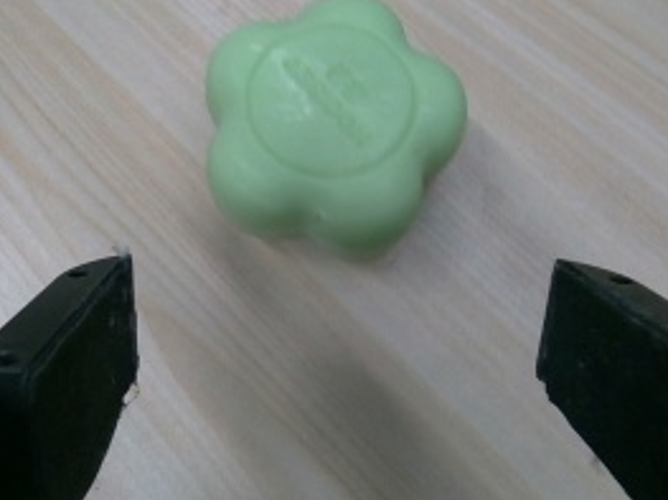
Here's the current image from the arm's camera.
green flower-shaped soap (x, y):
column 331, row 120
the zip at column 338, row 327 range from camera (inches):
not in view
